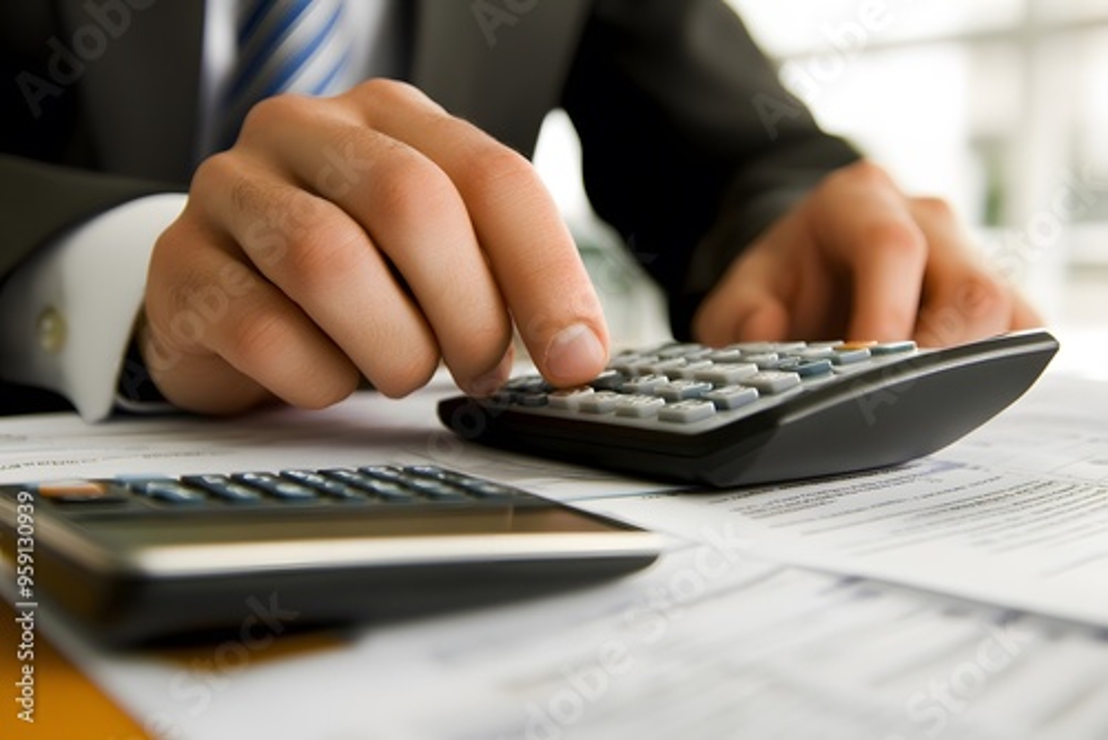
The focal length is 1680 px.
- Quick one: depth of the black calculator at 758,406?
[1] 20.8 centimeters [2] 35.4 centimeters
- [2] 35.4 centimeters
